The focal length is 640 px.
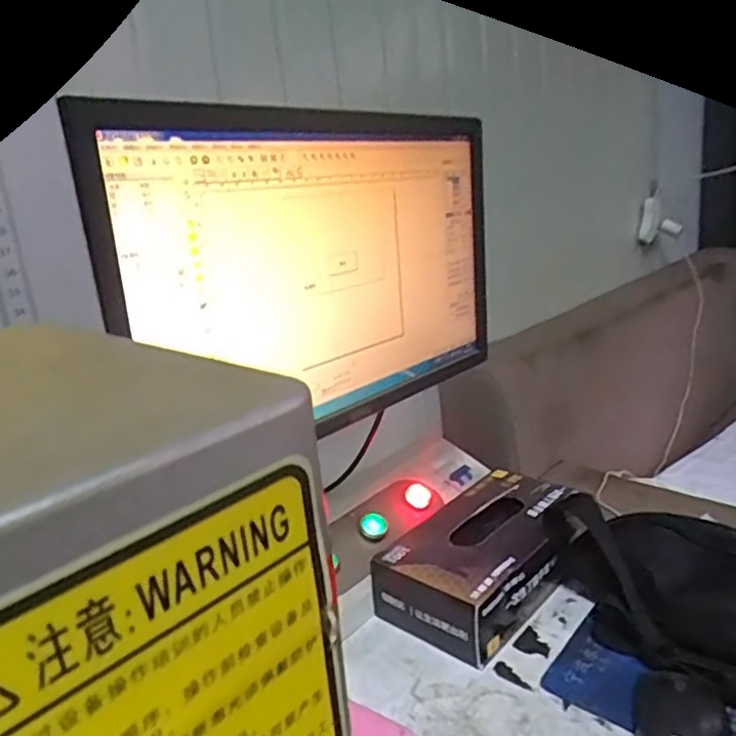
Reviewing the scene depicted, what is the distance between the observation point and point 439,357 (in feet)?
2.174

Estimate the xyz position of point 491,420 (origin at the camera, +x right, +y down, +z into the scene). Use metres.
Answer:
(0.206, 0.088, 1.072)

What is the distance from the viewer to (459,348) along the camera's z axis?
0.683 meters

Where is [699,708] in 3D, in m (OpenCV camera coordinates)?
(0.233, 0.240, 0.452)

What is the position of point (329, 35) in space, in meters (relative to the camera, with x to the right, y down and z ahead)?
(-0.049, -0.423, 0.818)

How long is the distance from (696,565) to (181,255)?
476mm

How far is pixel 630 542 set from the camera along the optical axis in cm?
56.1

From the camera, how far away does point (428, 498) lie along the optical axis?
0.725 metres

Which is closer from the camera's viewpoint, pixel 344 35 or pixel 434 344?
pixel 434 344

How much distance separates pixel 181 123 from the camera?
41.1cm

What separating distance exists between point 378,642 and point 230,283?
350mm

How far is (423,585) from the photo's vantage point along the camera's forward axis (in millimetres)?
561

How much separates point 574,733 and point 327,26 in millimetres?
799

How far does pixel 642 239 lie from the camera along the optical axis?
4.944ft

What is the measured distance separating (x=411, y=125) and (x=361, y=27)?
0.388 meters

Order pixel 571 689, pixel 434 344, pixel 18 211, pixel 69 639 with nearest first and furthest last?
pixel 69 639, pixel 18 211, pixel 571 689, pixel 434 344

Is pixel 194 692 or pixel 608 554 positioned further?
pixel 608 554

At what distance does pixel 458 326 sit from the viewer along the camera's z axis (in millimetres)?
675

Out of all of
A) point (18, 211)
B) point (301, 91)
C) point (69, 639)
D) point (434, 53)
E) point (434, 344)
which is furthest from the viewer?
point (434, 53)

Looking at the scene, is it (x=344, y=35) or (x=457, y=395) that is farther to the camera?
(x=457, y=395)

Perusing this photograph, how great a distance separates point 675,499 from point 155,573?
1.079 meters

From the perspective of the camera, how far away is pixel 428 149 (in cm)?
58.4

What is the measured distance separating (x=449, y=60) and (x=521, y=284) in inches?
14.80
